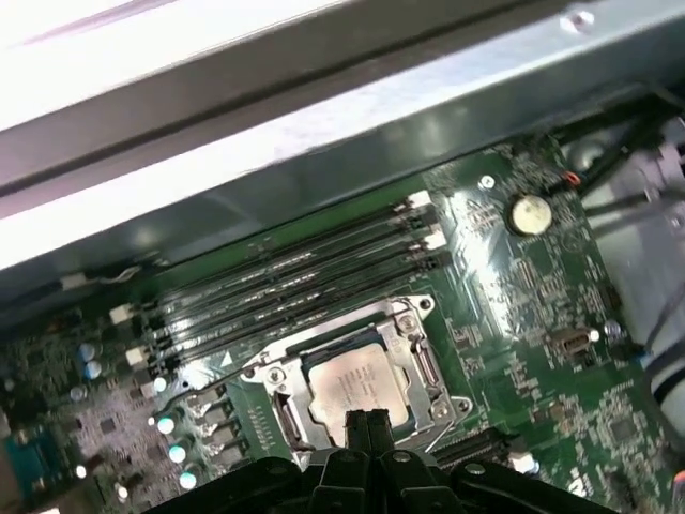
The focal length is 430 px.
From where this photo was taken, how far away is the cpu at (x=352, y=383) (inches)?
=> 8.1 inches
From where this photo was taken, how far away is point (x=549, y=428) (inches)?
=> 8.6 inches
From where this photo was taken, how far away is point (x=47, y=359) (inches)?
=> 8.2 inches
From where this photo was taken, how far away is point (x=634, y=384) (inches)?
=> 8.7 inches
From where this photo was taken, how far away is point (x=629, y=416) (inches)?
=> 8.7 inches
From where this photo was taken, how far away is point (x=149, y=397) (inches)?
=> 8.3 inches
